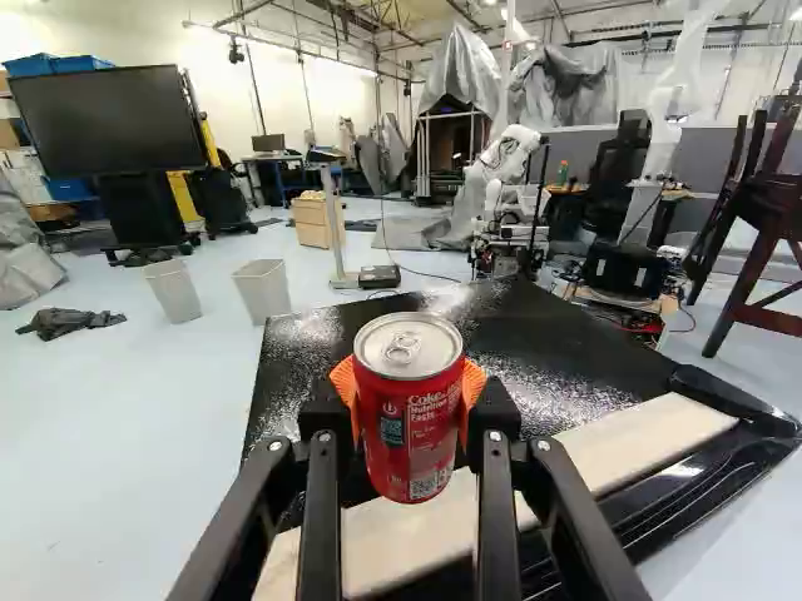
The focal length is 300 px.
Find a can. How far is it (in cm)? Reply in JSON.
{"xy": [407, 353], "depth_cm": 14.2}
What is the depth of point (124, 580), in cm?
77.7
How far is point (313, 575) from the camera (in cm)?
7.9
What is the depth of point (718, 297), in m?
2.190
